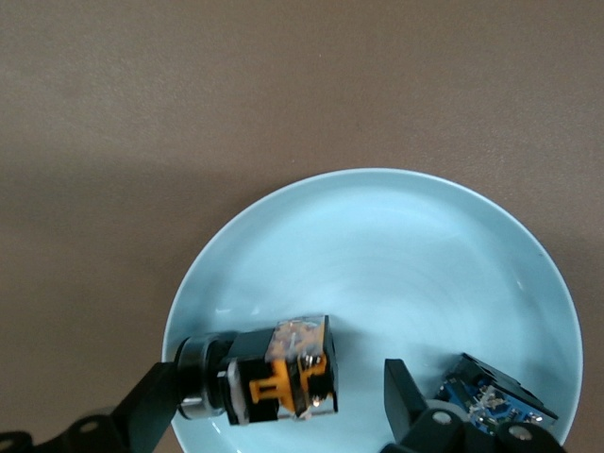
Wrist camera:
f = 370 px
The distance from the camera to point (250,406) comes out to 6 inches.
The z-distance from the camera to the light blue plate located at (396,245) is 7 inches.
The camera is separated from the orange switch located at (270,380) by 6 inches.
In camera coordinates, point (193,268) has a depth of 6 inches.
The camera is separated from point (550,111) by 6 inches.
Between point (136,262) and point (243,393), the one that comes first in depth is point (243,393).
The camera depth at point (384,25) is 6 inches.
